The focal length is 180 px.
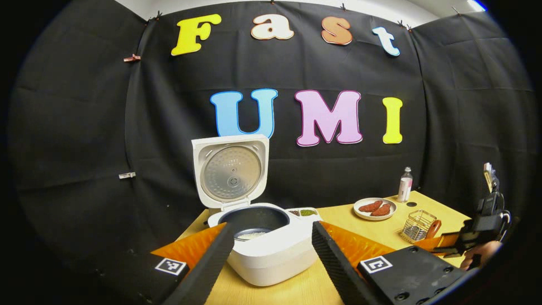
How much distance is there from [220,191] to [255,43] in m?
0.857

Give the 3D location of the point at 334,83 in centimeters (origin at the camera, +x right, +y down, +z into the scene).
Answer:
(33.5, -40.5, 83.3)

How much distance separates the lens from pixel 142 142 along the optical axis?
797mm

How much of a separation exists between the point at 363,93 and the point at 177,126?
1.017 metres

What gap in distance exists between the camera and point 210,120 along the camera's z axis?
0.849 meters

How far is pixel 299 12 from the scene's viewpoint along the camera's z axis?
773 millimetres

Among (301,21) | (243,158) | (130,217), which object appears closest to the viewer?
(243,158)

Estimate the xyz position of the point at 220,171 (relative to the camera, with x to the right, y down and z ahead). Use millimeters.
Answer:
(-149, 65, 514)

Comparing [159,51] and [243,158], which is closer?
[243,158]

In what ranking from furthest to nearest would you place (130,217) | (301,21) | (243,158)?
(301,21) → (130,217) → (243,158)

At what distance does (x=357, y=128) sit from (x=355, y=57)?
477mm

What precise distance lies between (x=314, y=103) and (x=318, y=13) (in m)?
0.725

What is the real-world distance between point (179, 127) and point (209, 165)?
49.5cm

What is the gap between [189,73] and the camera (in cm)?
79.8

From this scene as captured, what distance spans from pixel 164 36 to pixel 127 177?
0.966 meters

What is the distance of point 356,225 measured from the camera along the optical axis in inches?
23.66

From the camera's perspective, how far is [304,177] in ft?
2.931

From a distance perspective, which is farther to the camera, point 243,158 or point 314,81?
point 314,81

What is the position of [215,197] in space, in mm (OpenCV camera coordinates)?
(-170, 159, 520)

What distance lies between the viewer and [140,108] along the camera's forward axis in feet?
2.545

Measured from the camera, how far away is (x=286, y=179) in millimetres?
895

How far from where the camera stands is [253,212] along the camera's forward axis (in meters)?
0.569
